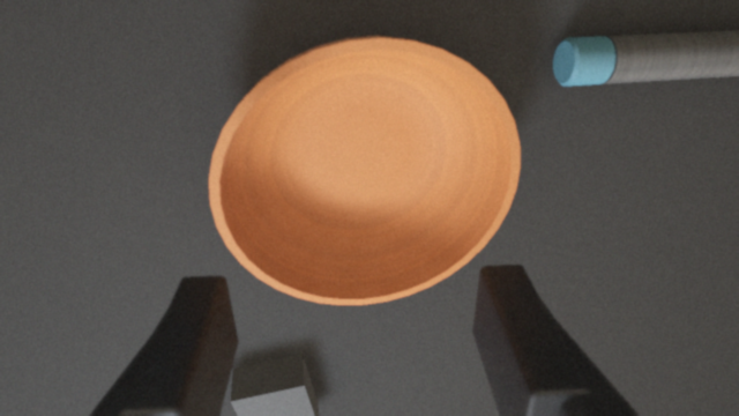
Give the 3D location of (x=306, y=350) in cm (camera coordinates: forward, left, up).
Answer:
(23.8, 3.1, -6.9)

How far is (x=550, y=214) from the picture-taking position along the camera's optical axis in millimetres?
212

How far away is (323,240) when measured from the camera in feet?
0.612

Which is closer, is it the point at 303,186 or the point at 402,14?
the point at 402,14

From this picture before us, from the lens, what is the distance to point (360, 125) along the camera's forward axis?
6.60 inches

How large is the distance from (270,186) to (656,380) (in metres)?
0.283

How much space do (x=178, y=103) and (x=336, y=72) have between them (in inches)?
2.06

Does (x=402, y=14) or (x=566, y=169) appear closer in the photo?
(x=402, y=14)

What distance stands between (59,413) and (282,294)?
0.420ft

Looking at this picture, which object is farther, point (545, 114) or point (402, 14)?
point (545, 114)

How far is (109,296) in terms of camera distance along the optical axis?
198 millimetres

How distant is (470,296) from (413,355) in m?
0.047

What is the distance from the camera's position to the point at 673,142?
200 mm

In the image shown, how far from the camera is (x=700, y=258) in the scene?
0.246m

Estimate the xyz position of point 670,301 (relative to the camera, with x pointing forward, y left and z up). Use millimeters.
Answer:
(263, -162, -50)

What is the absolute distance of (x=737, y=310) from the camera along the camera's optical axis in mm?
279

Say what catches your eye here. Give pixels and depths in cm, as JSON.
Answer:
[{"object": "bowl", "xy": [364, 171], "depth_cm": 17.9}]

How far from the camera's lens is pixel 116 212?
176 mm
